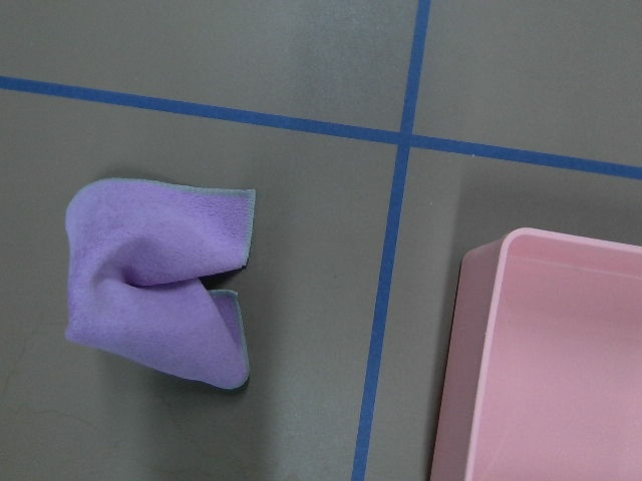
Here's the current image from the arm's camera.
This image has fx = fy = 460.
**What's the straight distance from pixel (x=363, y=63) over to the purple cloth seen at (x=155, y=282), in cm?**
24.0

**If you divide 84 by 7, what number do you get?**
Dividing 84 by 7 gives 12.

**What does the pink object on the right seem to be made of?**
Smooth plastic

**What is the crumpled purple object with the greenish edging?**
A piece of cloth

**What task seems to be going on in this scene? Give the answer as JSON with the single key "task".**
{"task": "possibly picking up the purple cloth and putting it in the pink container"}

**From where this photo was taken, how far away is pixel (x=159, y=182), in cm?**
36.2

